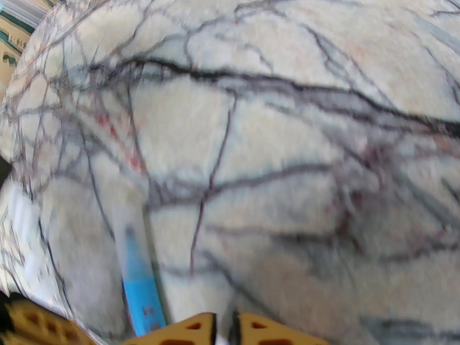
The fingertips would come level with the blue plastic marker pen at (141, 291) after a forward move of 12 mm.
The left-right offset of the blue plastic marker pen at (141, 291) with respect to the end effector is 41 mm to the left.
